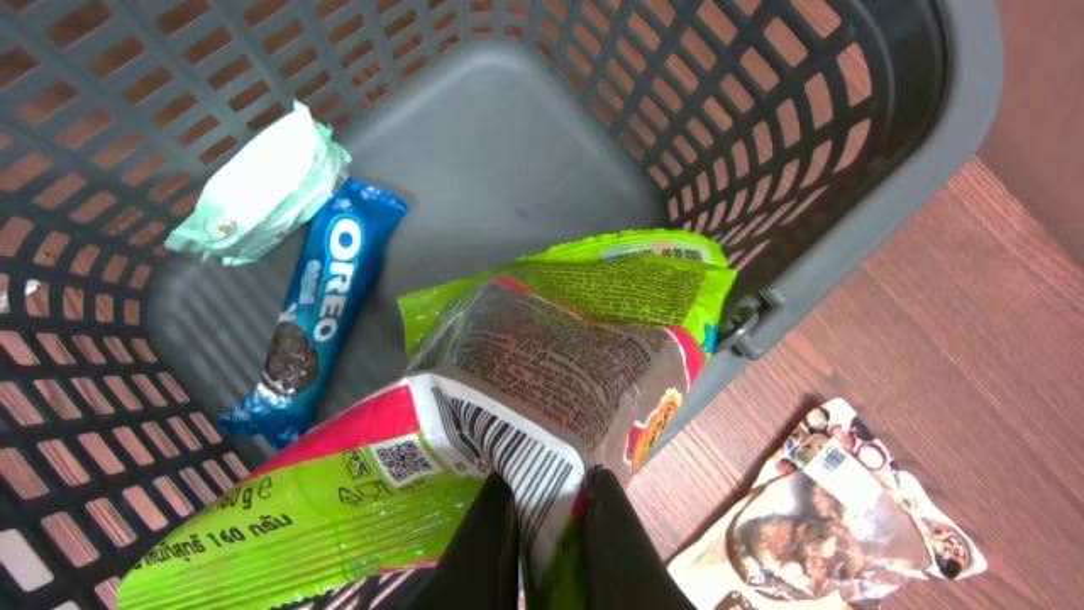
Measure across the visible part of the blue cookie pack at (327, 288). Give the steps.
True size ~ 18.5 cm
Endpoints: (261, 432), (374, 188)
Size in the image = sqrt((374 - 261)**2 + (432 - 188)**2) = 269 px
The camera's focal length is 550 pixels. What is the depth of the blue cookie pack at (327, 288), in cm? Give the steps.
Distance from the camera = focal length * true size / size in the image = 550 * 18.5 / 269 = 37.8 cm
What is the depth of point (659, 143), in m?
0.389
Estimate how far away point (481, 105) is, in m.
0.434
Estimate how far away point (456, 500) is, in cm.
11.1
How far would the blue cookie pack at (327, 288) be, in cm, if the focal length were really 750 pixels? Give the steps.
Distance from the camera = focal length * true size / size in the image = 750 * 18.5 / 269 = 51.6 cm
